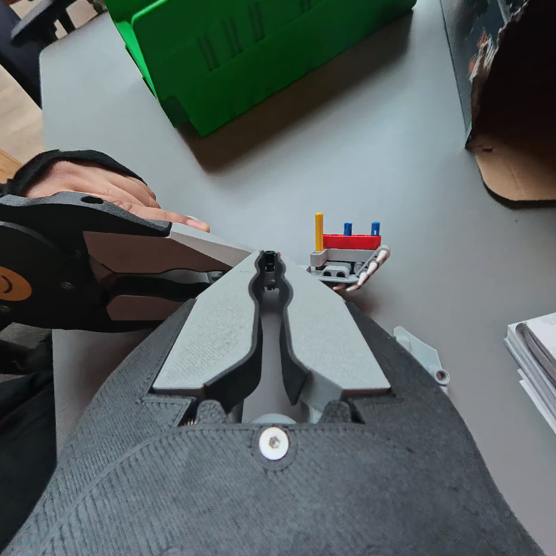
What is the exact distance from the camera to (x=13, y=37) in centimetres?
63.4

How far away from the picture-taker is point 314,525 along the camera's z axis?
0.040 metres

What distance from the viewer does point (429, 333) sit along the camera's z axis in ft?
0.500

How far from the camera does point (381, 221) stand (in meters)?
0.184

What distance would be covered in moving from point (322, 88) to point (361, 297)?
0.220m

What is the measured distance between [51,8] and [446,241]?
1.069m

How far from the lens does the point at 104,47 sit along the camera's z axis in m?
0.381

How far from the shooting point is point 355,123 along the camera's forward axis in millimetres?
221

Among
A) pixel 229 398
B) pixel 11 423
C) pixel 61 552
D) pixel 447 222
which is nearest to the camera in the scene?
pixel 61 552

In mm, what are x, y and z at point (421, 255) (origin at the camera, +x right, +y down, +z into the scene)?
(98, -16, 170)

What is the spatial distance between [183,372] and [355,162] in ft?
0.681

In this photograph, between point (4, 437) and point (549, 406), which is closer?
point (549, 406)

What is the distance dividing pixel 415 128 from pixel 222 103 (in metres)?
0.178

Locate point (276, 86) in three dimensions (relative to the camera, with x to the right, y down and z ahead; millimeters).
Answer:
(-2, -199, 251)

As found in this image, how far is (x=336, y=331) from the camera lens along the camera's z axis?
8.2 centimetres

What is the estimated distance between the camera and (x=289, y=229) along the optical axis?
198 millimetres

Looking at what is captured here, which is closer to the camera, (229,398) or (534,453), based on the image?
(229,398)

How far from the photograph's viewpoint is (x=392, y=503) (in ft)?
0.141

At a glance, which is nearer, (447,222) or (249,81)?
(447,222)

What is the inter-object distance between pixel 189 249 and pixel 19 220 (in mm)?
75

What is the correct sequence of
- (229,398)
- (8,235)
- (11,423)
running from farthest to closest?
(11,423) > (8,235) > (229,398)

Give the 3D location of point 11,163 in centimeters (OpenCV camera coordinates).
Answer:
(-79.4, -34.3, 70.6)

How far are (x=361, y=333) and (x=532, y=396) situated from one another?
126 mm
